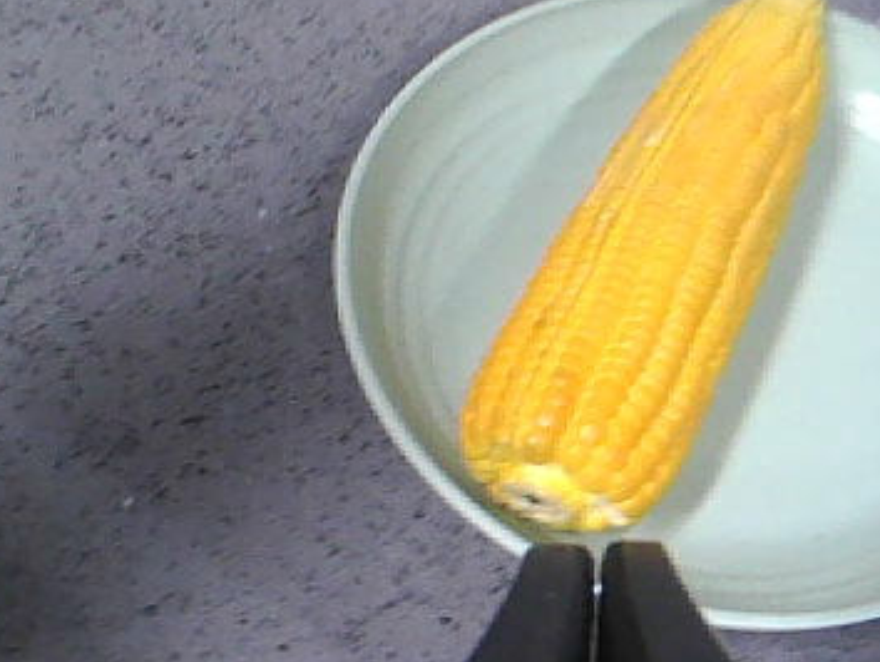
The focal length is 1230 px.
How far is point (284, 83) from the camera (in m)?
0.359
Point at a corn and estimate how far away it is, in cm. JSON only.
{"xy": [592, 389], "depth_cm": 26.5}
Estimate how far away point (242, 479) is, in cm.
29.0
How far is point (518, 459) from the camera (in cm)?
26.4
